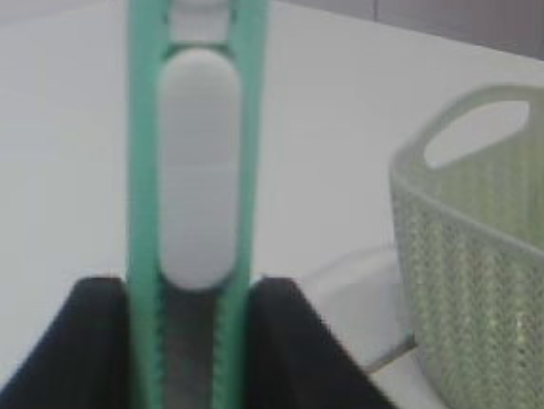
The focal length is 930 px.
The estimated depth of the point at (320, 398) from the camera is nine centimetres.
From the camera's viewpoint, the farther of the point at (204, 316) and the point at (487, 240) is the point at (487, 240).
The camera is separated from the point at (263, 396) by ten centimetres.
